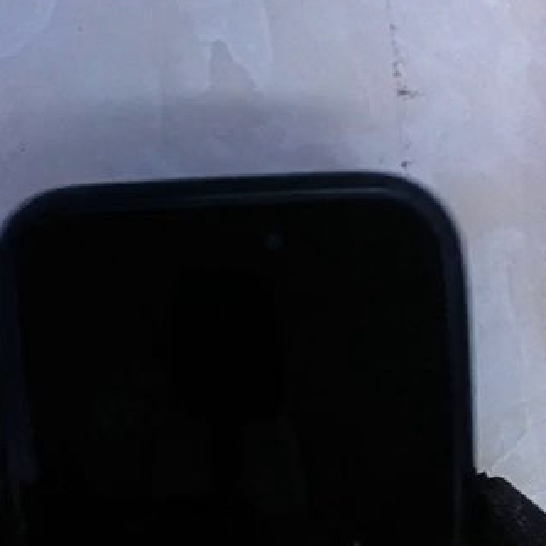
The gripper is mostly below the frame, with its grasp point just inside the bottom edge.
[INFO] left-right and up-down from the gripper's centerline to the phone at (230, 357): left: 0.2 centimetres, up: 2.7 centimetres
[INFO] the phone at (230, 357) along-axis offset from the gripper tips: 1.3 centimetres
